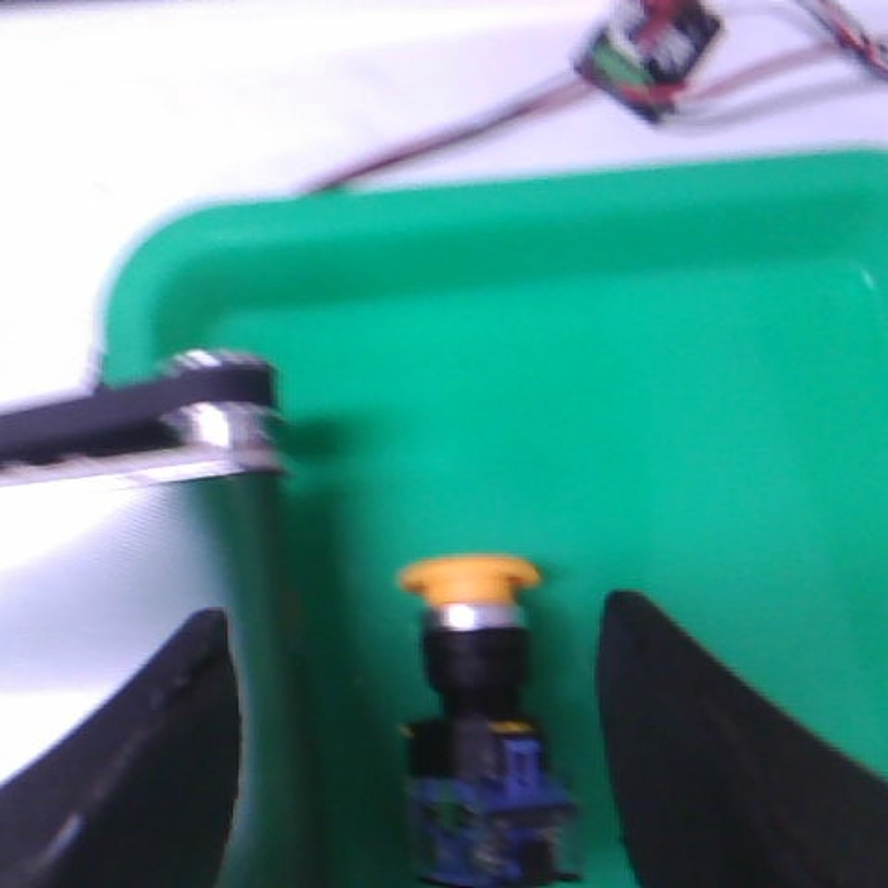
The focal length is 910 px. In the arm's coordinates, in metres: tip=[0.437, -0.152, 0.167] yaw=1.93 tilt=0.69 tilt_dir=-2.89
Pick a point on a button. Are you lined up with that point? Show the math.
Button: pixel (472, 713)
Going straight down, the gripper lands at: (383, 704)
Offset right in the picture ~ 0.021 m
Offset up in the picture ~ -0.003 m
Picture right, in the arm's axes = (cos(yaw), sin(yaw)) = (cos(1.93), sin(1.93)) = (-0.352, 0.936)
Picture up, in the arm's axes = (-sin(yaw), cos(yaw)) = (-0.936, -0.352)
Move = offset right * picture right + offset up * picture up = 0.021 * (-0.352, 0.936) + (-0.003) * (-0.936, -0.352) = (-0.005, 0.021) m
Target = tip + move = (0.437, -0.152) + (-0.005, 0.021) = (0.432, -0.131) m
Length of the move = sqrt((-0.005)**2 + 0.021**2) = 0.022 m
Lined up (within 0.02 m)? 0.022 >= 0.02, so no
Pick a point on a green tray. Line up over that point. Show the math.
Green tray: pixel (750, 426)
Going straight down, the gripper lands at: (383, 704)
Offset right in the picture ~ 0.116 m
Offset up in the picture ~ 0.082 m
Picture right, in the arm's axes = (cos(yaw), sin(yaw)) = (cos(1.93), sin(1.93)) = (-0.352, 0.936)
Picture up, in the arm's axes = (-sin(yaw), cos(yaw)) = (-0.936, -0.352)
Move = offset right * picture right + offset up * picture up = 0.116 * (-0.352, 0.936) + 0.082 * (-0.936, -0.352) = (-0.118, 0.080) m
Target = tip + move = (0.437, -0.152) + (-0.118, 0.080) = (0.319, -0.072) m
Length of the move = sqrt((-0.118)**2 + 0.080**2) = 0.143 m
Lined up before the move (within 0.02 m)? 0.143 >= 0.02, so no
